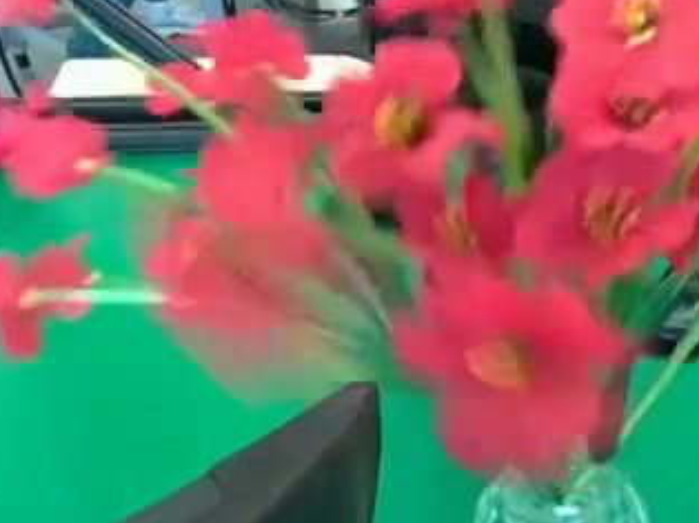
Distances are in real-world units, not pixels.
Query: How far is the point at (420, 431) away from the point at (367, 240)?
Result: 28.7 cm
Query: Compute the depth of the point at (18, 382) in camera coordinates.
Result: 48.9 cm
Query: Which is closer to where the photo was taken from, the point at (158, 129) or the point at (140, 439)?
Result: the point at (140, 439)
